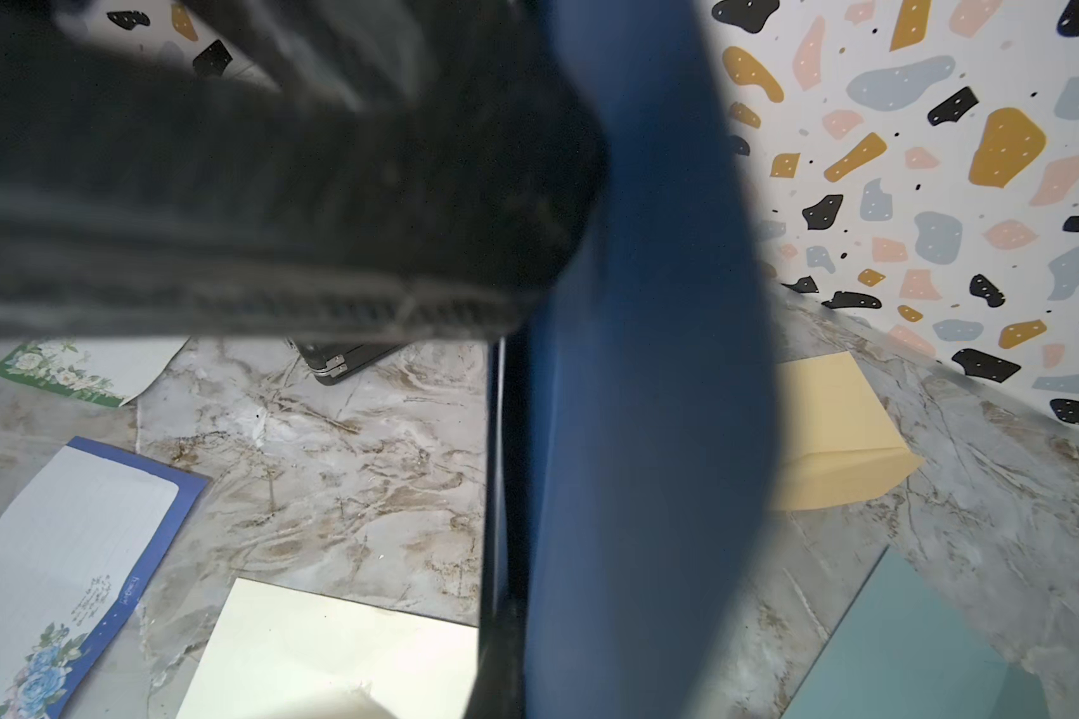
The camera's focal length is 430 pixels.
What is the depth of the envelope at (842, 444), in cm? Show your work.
Actual span ≈ 14.7 cm
Endpoints: (827, 355), (852, 502)
Apparent span = √((852 − 827)² + (502 − 355)²) = 149 px
Depth = focal length × actual span / apparent span = 430 × 14.7 / 149 = 42.4 cm
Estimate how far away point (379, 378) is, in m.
0.395
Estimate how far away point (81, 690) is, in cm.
27.9
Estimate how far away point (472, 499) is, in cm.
35.5
